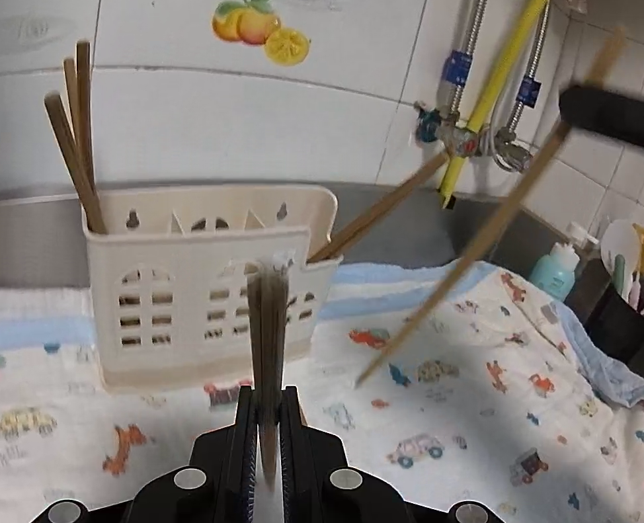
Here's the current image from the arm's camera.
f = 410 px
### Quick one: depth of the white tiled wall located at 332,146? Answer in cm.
Close to 44.4 centimeters.

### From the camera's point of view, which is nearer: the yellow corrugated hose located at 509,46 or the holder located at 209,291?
The holder is closest.

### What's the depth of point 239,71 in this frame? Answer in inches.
About 13.6 inches from the camera.

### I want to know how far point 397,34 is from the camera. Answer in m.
I'd say 0.399 meters.

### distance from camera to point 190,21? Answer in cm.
29.5 centimeters, roughly.

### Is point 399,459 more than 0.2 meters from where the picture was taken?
Yes

